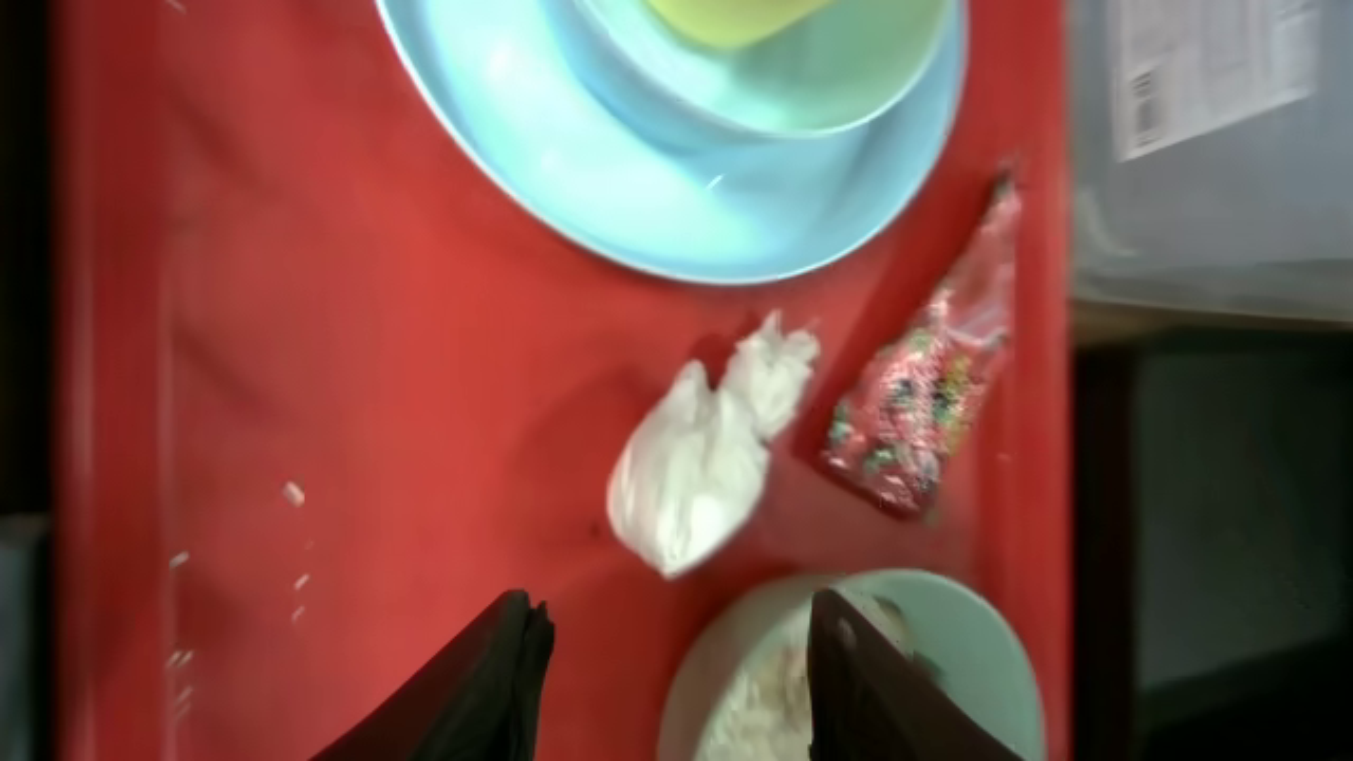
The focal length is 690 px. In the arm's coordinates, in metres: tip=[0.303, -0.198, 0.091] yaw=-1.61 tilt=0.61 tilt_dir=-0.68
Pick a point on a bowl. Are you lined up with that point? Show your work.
Bowl: at (984, 647)
Where the gripper would land if lowered vertically: (527, 510)
Offset right in the image ≈ 0.122 m
Offset up in the image ≈ -0.039 m
Image right, in the arm's axes = (cos(yaw), sin(yaw)) = (cos(-1.61), sin(-1.61)) = (-0.039, -0.999)
Image up, in the arm's axes = (-sin(yaw), cos(yaw)) = (0.999, -0.039)
Move = offset right * image right + offset up * image up = 0.122 * (-0.039, -0.999) + (-0.039) * (0.999, -0.039) = (-0.044, -0.120) m
New position = tip + move = (0.303, -0.198) + (-0.044, -0.120) = (0.259, -0.318) m
Length of the move = sqrt((-0.044)^2 + (-0.120)^2) = 0.128 m
Lined up (within 0.02 m)? 0.128 >= 0.02, so no
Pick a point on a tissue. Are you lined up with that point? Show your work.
Tissue: at (698, 457)
Where the gripper would land if lowered vertically: (527, 510)
Offset right in the image ≈ 0.038 m
Offset up in the image ≈ 0.017 m
Image right, in the arm's axes = (cos(yaw), sin(yaw)) = (cos(-1.61), sin(-1.61)) = (-0.039, -0.999)
Image up, in the arm's axes = (-sin(yaw), cos(yaw)) = (0.999, -0.039)
Move = offset right * image right + offset up * image up = 0.038 * (-0.039, -0.999) + 0.017 * (0.999, -0.039) = (0.016, -0.039) m
New position = tip + move = (0.303, -0.198) + (0.016, -0.039) = (0.319, -0.237) m
Length of the move = sqrt(0.016^2 + (-0.039)^2) = 0.042 m
Lined up (within 0.02 m)? 0.042 >= 0.02, so no
